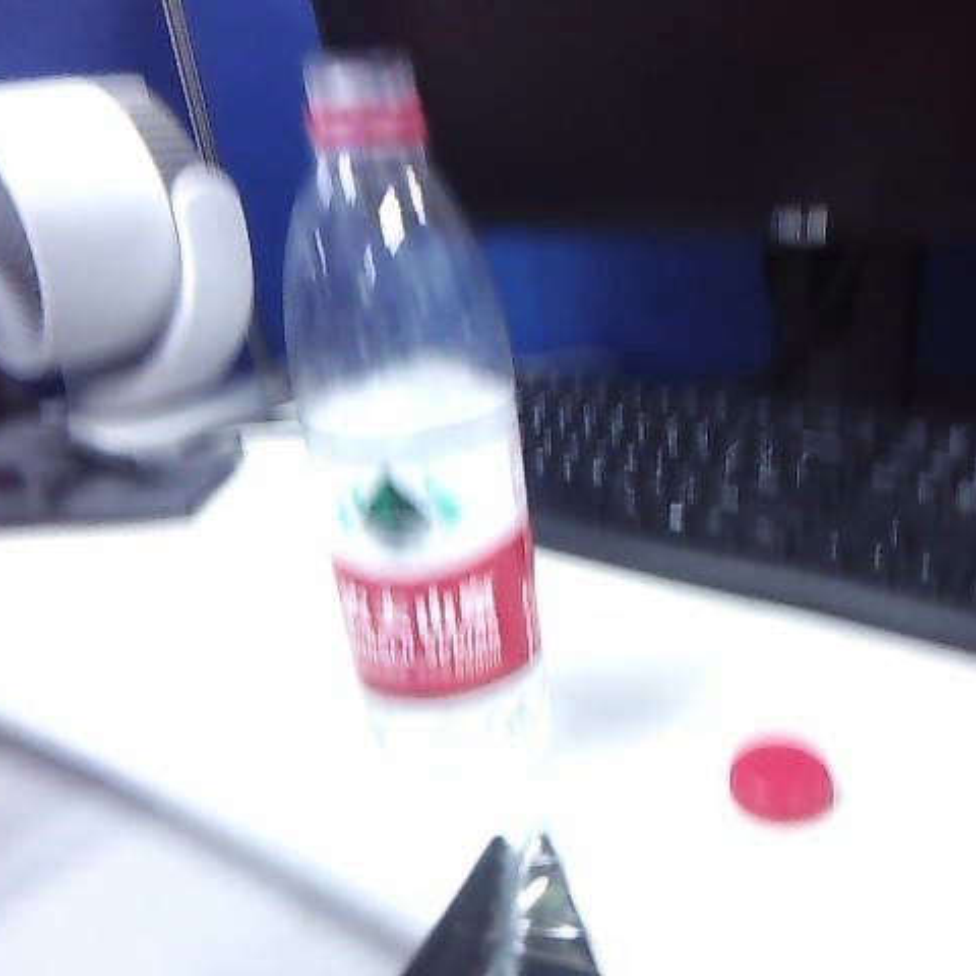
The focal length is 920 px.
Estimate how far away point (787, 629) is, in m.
0.37
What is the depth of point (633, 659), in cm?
36.3
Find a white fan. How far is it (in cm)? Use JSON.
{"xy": [96, 263], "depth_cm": 61.6}
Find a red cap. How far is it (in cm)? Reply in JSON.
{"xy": [779, 773], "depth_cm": 28.2}
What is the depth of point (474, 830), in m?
0.29
